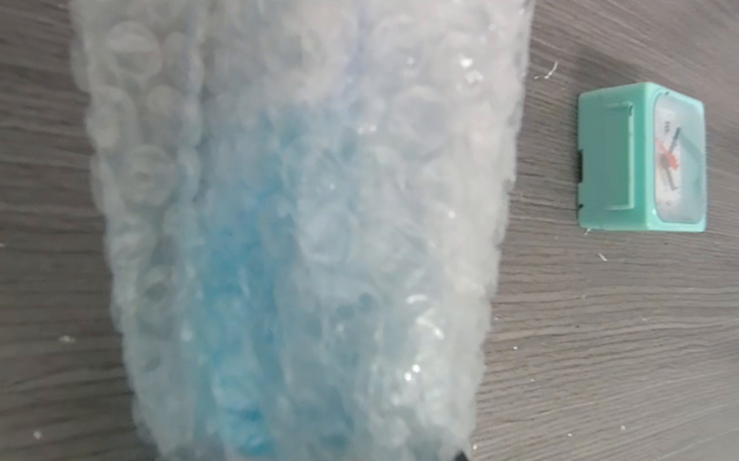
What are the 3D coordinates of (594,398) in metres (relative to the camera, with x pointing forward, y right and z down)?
(0.231, 0.096, 0.067)

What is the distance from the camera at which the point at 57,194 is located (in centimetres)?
9.8

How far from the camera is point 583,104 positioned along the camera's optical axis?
22.0 cm

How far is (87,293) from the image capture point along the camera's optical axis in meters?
0.104

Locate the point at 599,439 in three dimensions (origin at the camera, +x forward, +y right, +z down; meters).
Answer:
(0.234, 0.099, 0.084)

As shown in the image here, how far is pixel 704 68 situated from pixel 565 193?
0.160 metres

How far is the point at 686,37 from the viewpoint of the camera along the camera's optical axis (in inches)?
11.27

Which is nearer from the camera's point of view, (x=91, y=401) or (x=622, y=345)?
(x=91, y=401)

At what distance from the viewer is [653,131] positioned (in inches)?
8.34

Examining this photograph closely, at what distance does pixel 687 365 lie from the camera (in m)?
0.288

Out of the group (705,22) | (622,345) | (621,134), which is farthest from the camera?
(705,22)

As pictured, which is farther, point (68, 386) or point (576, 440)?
point (576, 440)

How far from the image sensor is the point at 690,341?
0.949 feet

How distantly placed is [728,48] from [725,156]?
2.62 inches

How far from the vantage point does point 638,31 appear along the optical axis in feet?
0.824

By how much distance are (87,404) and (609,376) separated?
8.46 inches

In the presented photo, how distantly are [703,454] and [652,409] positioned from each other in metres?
0.070

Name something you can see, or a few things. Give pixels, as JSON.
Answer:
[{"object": "bubble wrap", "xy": [288, 48]}, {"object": "bottle", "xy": [243, 278]}]
